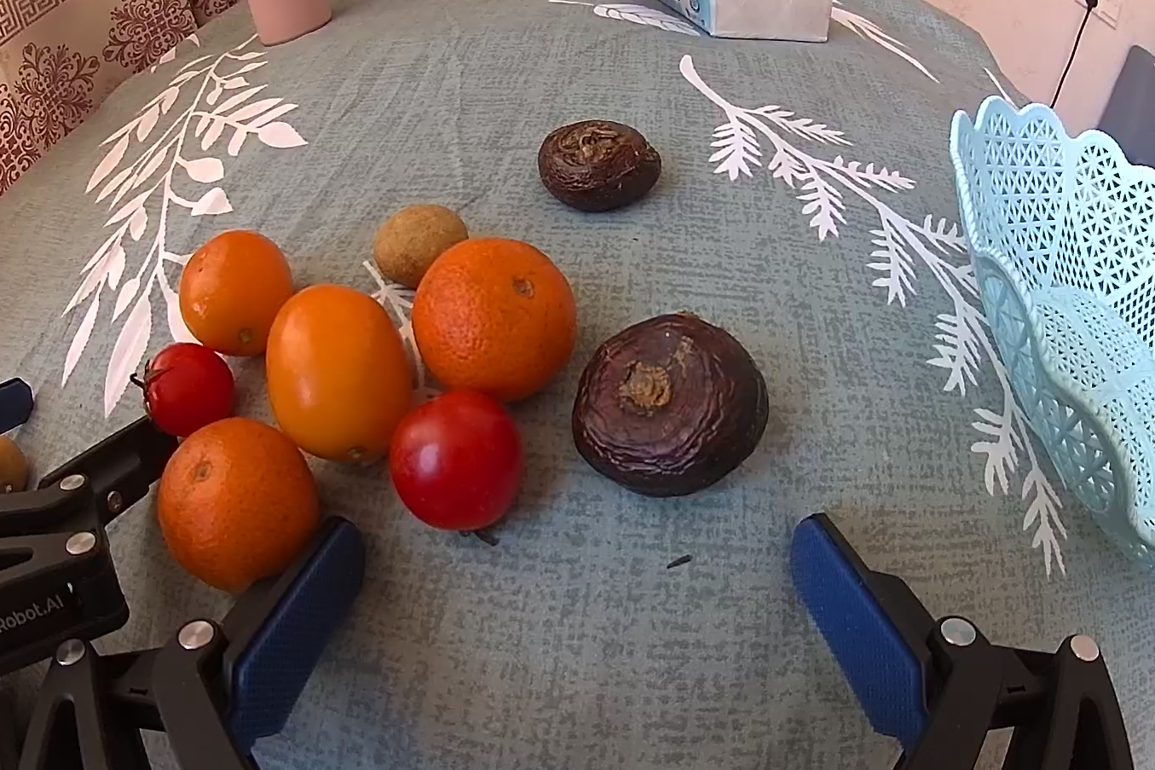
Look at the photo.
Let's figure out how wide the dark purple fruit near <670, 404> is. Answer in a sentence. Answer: In reality, the dark purple fruit near <670, 404> is 4.1 cm wide.
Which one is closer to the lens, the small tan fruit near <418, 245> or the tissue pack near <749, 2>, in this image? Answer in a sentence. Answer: Between the small tan fruit near <418, 245> and the tissue pack near <749, 2>, the one more in the foreground is the small tan fruit.
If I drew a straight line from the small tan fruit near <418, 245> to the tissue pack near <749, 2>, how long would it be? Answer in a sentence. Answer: The small tan fruit near <418, 245> and the tissue pack near <749, 2> are 25.5 cm apart.
